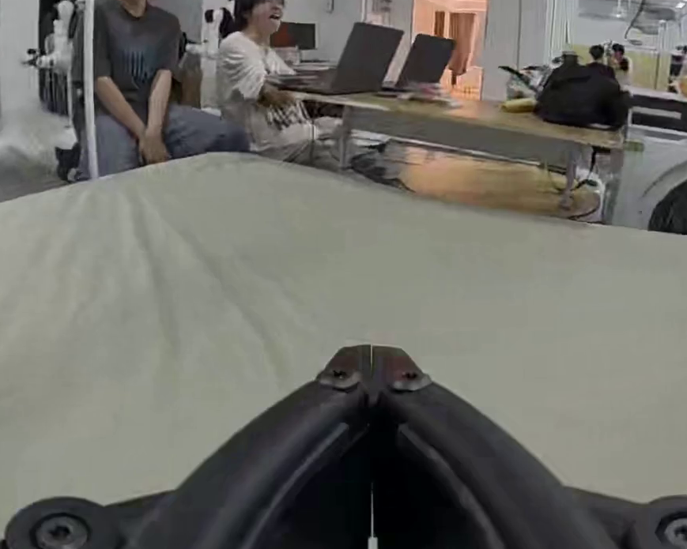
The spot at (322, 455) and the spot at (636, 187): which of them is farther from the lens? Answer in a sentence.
Comparing the spot at (322, 455) with the spot at (636, 187), the object at greater depth is the spot at (636, 187).
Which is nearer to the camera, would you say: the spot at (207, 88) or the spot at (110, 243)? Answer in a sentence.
Between the spot at (207, 88) and the spot at (110, 243), the one more in the foreground is the spot at (110, 243).
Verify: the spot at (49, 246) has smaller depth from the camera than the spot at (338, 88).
yes
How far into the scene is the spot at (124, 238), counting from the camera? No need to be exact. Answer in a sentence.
Relative to the camera, the spot at (124, 238) sits at a depth of 25 inches.
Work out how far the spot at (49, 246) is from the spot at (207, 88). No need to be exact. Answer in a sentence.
Measured in 3D, the distance from the spot at (49, 246) to the spot at (207, 88) is 173 inches.
